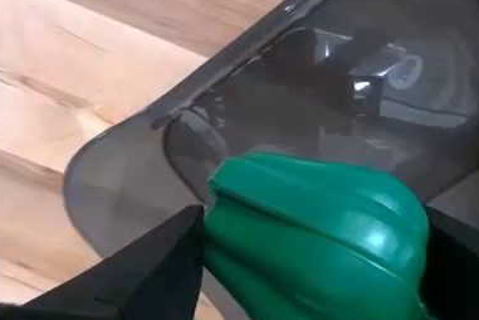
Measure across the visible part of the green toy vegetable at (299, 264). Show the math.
Actual span ≈ 4.9 cm
Opposite edges: (206, 264), (425, 264)
Apparent span = 425 - 206 = 219 px
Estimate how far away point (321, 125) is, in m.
0.217
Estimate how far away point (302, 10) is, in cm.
20.2
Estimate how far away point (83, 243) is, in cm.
23.4
